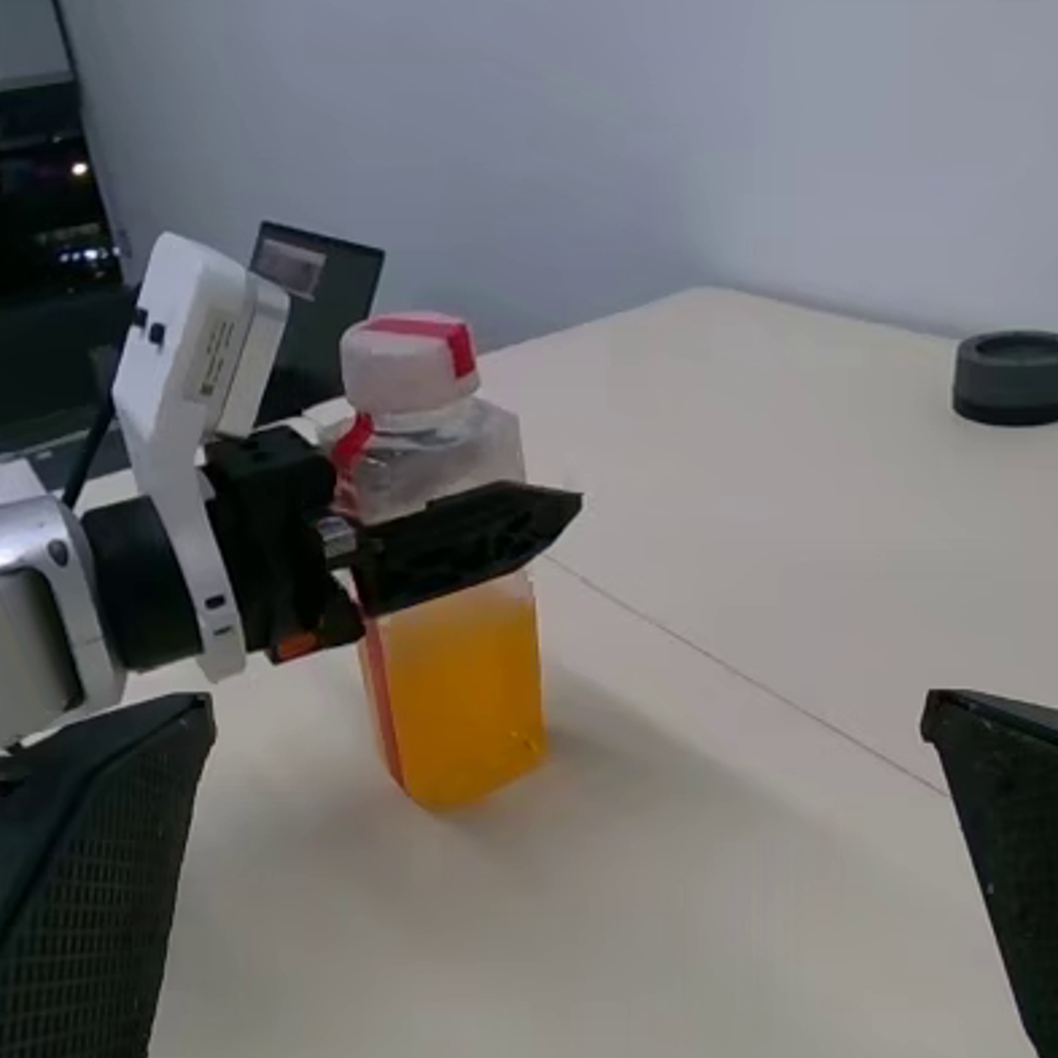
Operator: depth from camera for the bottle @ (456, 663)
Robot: 34.5cm
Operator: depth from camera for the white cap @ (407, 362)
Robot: 29.2cm
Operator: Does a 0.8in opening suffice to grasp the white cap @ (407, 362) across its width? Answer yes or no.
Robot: no
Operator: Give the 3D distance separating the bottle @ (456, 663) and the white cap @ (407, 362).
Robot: 10.1cm
